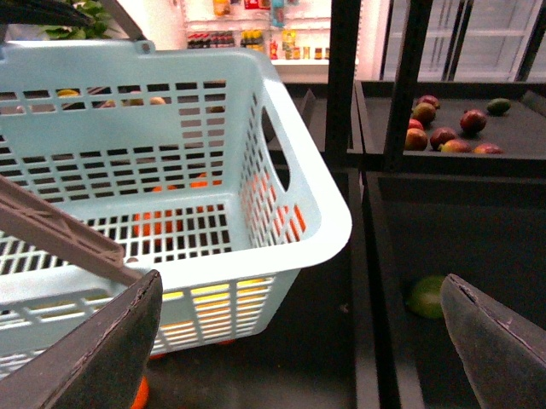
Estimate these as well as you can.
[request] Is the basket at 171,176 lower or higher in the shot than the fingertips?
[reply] The basket at 171,176 is higher in the shot.
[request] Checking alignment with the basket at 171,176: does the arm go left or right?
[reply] My answer: left.
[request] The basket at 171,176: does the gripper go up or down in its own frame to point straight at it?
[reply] The gripper should go down.
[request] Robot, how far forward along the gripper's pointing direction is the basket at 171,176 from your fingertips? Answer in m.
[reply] Looks like 0.331 metres.
